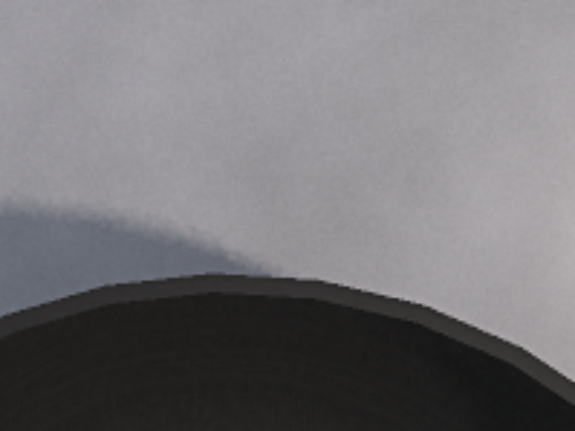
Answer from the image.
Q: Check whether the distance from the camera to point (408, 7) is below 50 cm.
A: Yes.
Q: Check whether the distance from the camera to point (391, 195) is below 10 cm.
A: No.
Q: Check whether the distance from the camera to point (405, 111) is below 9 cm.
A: No.
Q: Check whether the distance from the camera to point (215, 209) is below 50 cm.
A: Yes.
